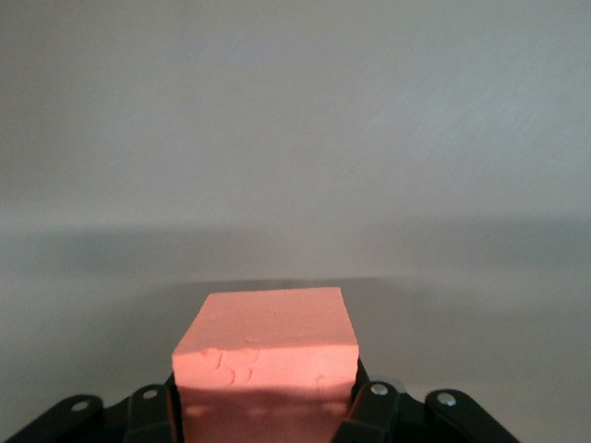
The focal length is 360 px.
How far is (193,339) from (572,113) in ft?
0.80

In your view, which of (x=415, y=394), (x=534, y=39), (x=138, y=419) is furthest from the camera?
(x=415, y=394)

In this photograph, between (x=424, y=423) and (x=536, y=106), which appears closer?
(x=424, y=423)

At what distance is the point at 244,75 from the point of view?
0.714 ft

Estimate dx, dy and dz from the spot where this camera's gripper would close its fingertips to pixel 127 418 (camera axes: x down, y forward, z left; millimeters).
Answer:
(-4, -63, 38)

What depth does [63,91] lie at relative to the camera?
0.731 feet

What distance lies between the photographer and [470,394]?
237mm

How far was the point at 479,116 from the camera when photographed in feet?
0.71

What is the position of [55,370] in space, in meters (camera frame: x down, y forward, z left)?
(0.103, 0.247, 0.169)

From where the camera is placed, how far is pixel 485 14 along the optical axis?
0.683 feet

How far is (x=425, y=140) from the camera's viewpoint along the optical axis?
0.22m

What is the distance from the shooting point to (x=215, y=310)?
14.7 cm

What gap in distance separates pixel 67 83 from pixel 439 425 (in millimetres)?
264

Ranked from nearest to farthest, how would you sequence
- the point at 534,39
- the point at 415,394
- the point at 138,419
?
the point at 138,419 → the point at 534,39 → the point at 415,394

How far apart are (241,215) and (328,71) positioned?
0.339 ft

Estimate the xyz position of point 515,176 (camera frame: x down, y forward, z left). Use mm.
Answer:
(-29, 219, -134)

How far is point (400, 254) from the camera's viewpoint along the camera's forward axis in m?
0.23

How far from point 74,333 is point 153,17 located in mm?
213

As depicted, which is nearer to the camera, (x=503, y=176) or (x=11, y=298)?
(x=503, y=176)

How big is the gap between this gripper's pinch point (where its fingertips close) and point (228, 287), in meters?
0.08

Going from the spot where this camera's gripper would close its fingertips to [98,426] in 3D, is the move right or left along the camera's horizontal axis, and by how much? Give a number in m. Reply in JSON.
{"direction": "left", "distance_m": 0.047}

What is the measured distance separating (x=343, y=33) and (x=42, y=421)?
0.741ft

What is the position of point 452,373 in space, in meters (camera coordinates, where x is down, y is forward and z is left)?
(0.100, 0.236, -0.103)

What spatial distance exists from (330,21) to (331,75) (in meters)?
0.03

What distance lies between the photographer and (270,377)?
0.12 metres

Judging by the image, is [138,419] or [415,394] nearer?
[138,419]

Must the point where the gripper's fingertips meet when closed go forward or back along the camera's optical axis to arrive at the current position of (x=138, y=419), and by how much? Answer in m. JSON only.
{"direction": "back", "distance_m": 0.067}
